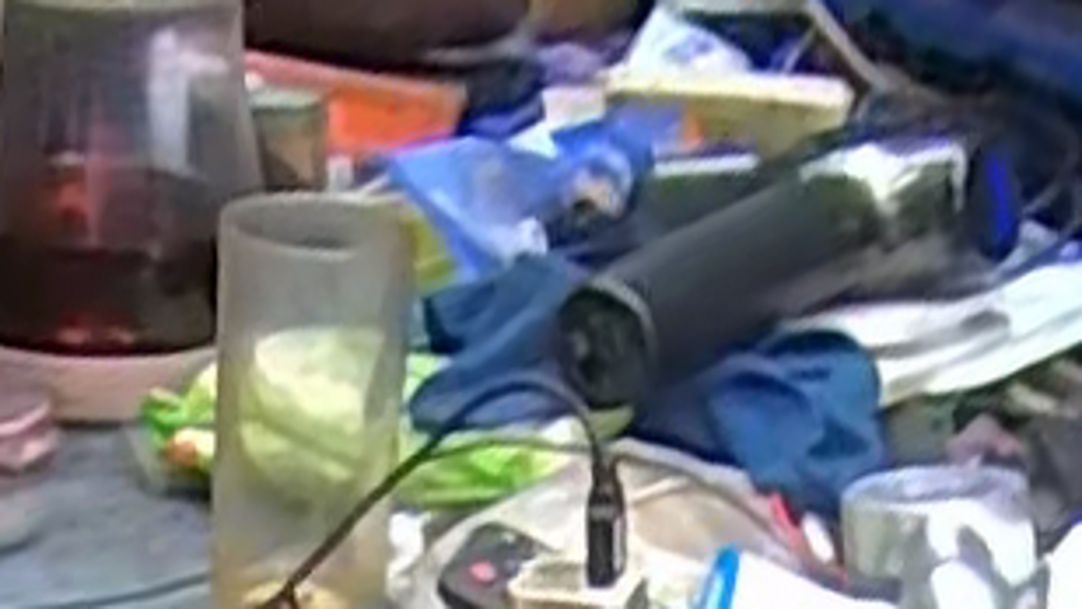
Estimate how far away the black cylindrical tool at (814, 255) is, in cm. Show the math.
Edges: (556, 351), (1012, 170)
Real size across the view ≈ 19.7 cm
Size in pixels = sqrt((1012 - 556)^2 + (351 - 170)^2) = 491 px
Focal length ≈ 2280 px
Depth = focal length * real size / size in pixels = 2280 * 19.7 / 491 = 91.5 cm
